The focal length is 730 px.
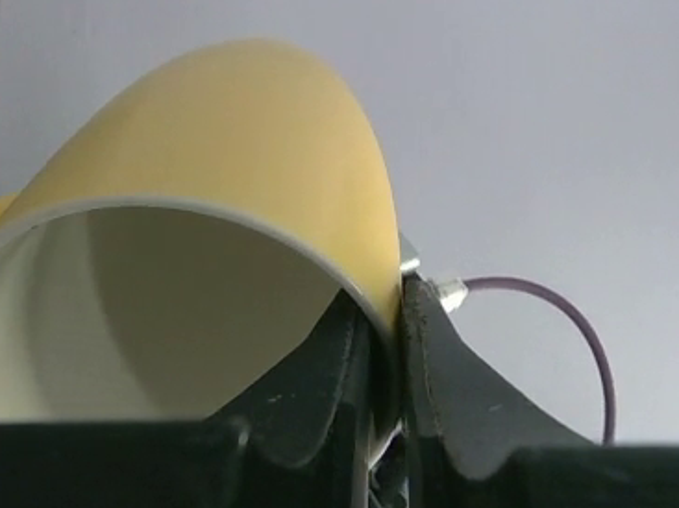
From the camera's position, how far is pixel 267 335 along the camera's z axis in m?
0.178

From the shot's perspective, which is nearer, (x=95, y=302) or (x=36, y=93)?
(x=95, y=302)

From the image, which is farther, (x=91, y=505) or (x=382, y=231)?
(x=382, y=231)

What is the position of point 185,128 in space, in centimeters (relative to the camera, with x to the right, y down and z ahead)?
(-2.7, -2.2, 12.8)

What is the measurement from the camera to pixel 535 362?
88.8 centimetres

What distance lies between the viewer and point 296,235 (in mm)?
114

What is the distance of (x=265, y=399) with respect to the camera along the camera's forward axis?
0.280 feet

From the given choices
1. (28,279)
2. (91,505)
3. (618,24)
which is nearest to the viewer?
(91,505)

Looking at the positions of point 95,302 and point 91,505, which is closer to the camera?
point 91,505

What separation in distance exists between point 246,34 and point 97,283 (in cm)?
72.5

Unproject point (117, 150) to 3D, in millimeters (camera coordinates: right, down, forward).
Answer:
(-37, -18, 123)

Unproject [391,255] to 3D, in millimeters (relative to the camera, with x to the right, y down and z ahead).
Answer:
(10, 0, 137)

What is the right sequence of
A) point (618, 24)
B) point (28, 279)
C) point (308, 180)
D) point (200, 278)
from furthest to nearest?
point (618, 24)
point (200, 278)
point (28, 279)
point (308, 180)

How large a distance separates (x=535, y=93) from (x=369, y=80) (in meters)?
0.202

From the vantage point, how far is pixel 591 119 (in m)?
0.852

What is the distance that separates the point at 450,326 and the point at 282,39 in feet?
2.561

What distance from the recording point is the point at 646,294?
2.881ft

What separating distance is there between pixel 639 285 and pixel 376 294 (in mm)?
839

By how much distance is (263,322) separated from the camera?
7.05 inches

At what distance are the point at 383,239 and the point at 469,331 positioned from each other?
30.21 inches

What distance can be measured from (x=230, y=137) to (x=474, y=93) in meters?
0.763

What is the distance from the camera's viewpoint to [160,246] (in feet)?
0.585

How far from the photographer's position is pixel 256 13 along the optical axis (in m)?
0.837
